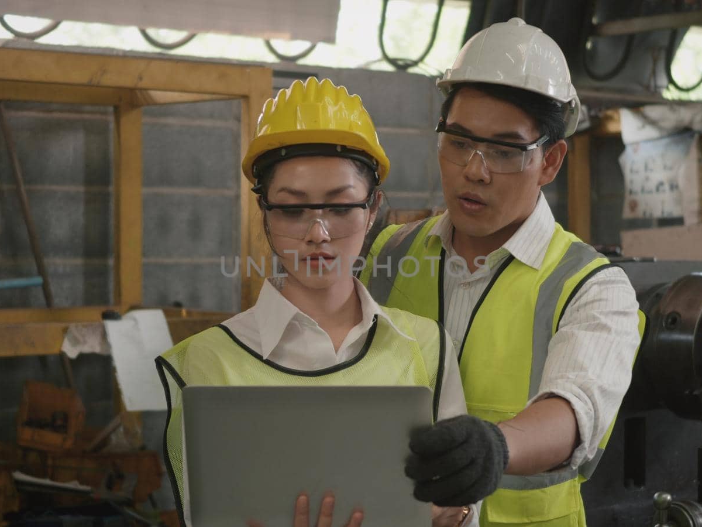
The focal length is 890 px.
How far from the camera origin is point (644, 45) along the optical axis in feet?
15.8

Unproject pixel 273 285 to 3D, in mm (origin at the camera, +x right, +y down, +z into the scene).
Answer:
(-127, 36, 1462)

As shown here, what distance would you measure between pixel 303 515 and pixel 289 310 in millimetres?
362

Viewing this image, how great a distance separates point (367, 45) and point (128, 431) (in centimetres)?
211

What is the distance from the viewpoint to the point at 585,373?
4.35 ft

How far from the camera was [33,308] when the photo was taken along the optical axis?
2.91 meters

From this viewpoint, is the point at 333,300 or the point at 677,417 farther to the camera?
the point at 677,417

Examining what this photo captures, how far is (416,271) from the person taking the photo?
175 centimetres

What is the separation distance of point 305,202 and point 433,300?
0.44 m

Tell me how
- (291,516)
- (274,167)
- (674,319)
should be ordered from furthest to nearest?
(674,319)
(274,167)
(291,516)

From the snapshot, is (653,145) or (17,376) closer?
(17,376)

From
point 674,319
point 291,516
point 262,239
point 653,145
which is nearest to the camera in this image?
point 291,516

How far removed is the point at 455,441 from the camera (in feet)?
3.29

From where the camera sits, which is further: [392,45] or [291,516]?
[392,45]

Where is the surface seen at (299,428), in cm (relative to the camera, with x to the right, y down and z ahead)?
(-6, 20, 108)

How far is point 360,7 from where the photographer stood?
4219 mm

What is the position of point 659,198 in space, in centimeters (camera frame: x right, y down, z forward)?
(141, -30, 407)

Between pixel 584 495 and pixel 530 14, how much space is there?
2711 millimetres

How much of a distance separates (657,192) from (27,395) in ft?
9.30

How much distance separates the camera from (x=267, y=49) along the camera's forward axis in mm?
3968

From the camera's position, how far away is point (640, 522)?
2.52 metres

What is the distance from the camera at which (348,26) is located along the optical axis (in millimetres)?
4211

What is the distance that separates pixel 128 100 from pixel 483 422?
2.18m
